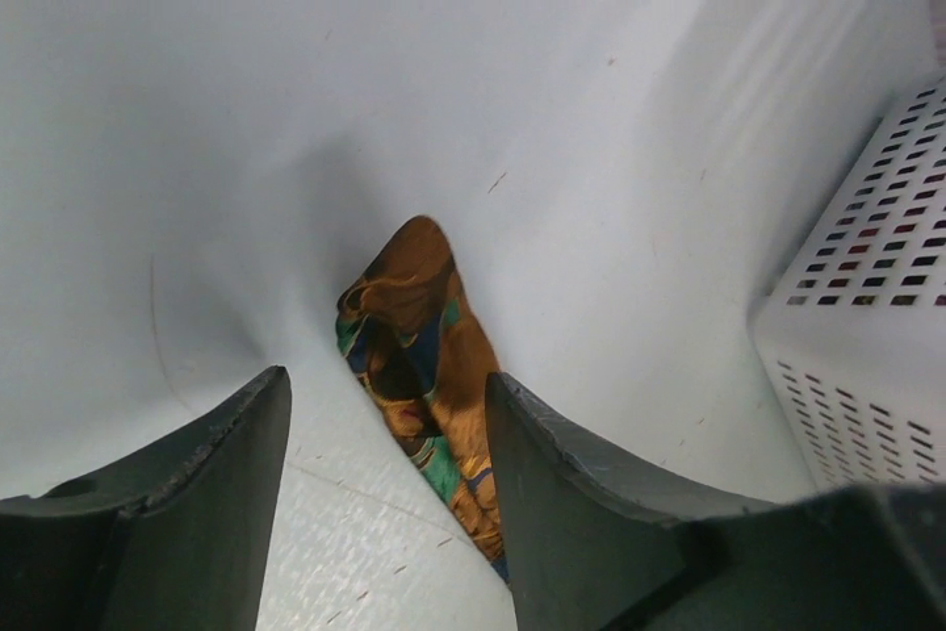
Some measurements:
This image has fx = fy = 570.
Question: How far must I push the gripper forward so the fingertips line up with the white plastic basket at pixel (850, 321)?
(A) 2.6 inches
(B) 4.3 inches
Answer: A

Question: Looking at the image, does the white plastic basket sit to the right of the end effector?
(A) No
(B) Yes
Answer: B

